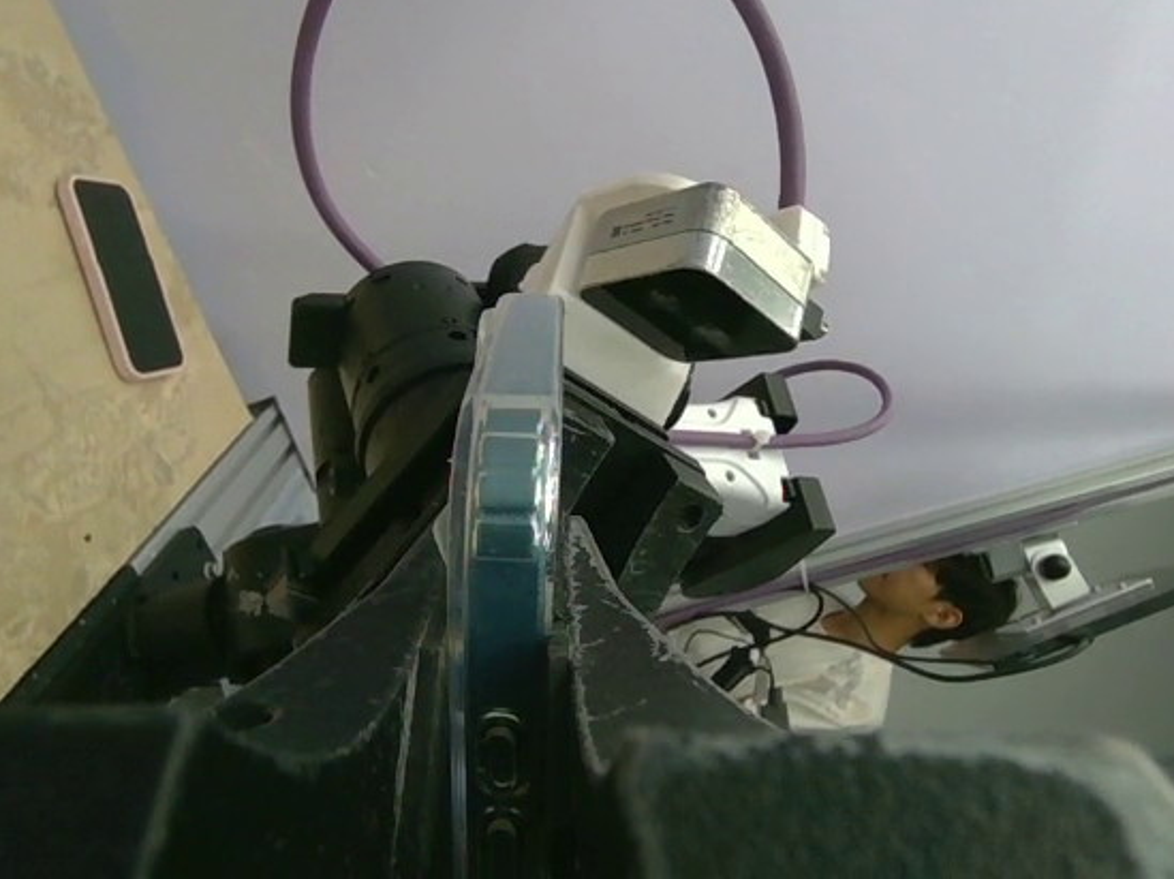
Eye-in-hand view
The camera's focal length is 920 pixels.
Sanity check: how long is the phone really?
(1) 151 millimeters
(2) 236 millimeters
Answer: 1
